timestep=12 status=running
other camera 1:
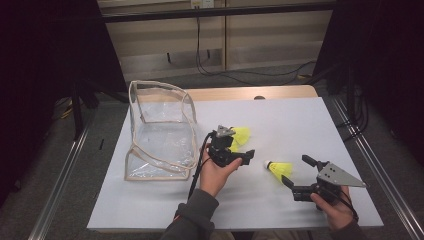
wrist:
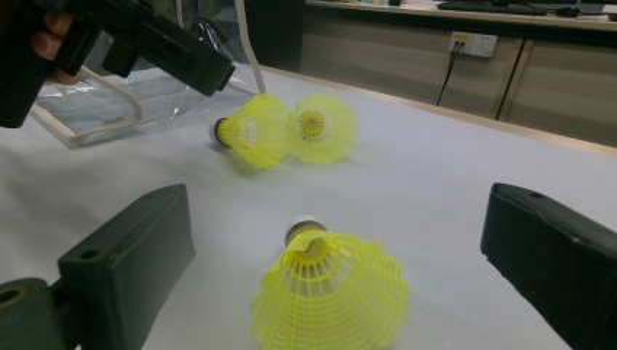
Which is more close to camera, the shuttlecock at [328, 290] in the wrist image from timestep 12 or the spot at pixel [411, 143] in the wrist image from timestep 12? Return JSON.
{"answer": "shuttlecock at [328, 290] in the wrist image from timestep 12"}
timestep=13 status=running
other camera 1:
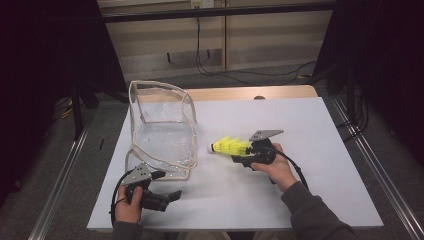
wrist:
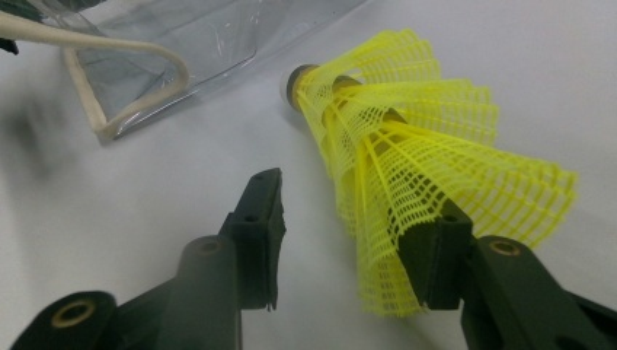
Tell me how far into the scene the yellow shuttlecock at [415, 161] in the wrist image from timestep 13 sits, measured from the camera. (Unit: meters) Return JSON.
{"answer_m": 0.084}
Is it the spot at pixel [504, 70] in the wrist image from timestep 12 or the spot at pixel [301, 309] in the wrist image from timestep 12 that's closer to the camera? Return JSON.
{"answer": "spot at pixel [301, 309] in the wrist image from timestep 12"}
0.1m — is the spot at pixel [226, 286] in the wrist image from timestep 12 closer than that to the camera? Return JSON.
{"answer": false}
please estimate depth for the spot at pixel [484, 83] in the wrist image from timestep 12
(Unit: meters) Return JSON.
{"answer_m": 1.289}
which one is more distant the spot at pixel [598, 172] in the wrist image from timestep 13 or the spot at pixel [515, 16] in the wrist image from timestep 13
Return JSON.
{"answer": "spot at pixel [515, 16] in the wrist image from timestep 13"}
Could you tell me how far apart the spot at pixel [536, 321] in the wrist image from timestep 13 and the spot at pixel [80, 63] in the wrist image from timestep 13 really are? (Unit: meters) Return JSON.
{"answer_m": 0.336}
